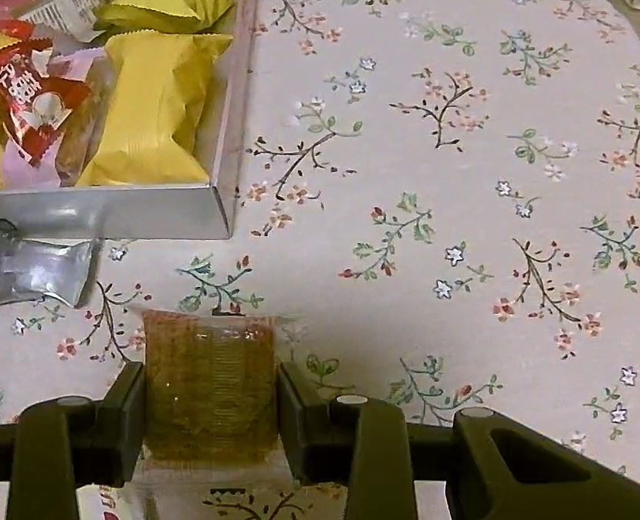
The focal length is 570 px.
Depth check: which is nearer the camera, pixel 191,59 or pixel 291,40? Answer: Pixel 191,59.
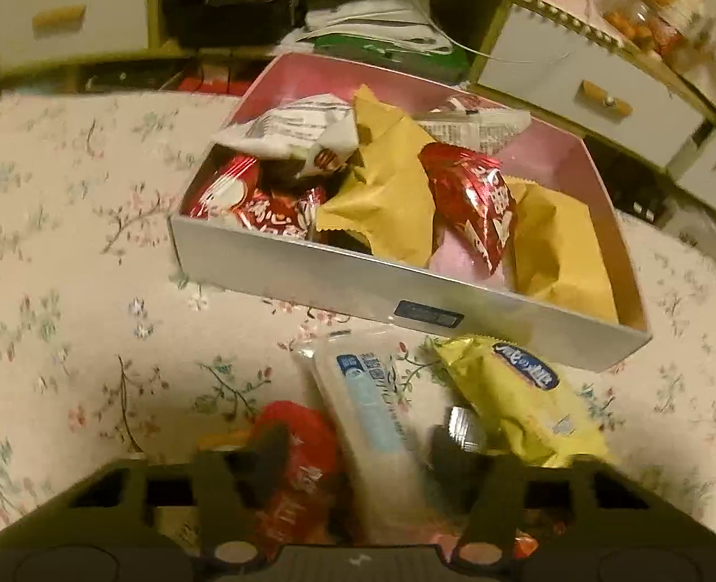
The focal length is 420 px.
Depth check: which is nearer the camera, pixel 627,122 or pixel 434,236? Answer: Pixel 434,236.
